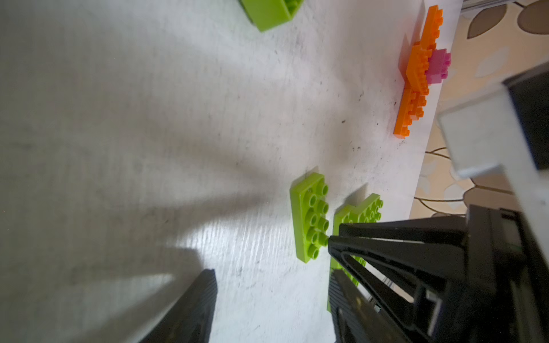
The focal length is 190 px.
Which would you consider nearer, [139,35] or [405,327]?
[139,35]

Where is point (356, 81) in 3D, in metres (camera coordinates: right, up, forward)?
(0.075, 0.076, 0.172)

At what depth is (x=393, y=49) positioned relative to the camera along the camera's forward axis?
22.3 cm

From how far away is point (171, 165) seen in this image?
77 millimetres

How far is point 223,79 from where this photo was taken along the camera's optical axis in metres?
0.085

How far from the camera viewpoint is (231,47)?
0.085 metres

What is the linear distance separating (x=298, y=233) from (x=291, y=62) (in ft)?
0.360

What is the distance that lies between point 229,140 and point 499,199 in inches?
29.40

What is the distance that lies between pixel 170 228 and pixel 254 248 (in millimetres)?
56

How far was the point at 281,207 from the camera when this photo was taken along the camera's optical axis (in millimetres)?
133

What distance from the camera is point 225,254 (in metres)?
0.106

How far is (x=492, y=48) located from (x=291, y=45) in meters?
0.749

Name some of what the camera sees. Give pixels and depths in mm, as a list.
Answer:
- pink brick (439, 65): 257 mm
- plate (310, 216): 141 mm

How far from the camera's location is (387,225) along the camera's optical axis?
149 mm

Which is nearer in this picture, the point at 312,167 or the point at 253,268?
the point at 253,268

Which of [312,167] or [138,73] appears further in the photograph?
[312,167]

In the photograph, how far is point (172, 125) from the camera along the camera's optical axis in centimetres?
7.5

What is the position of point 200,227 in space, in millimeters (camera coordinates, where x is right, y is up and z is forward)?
(-35, -25, 92)
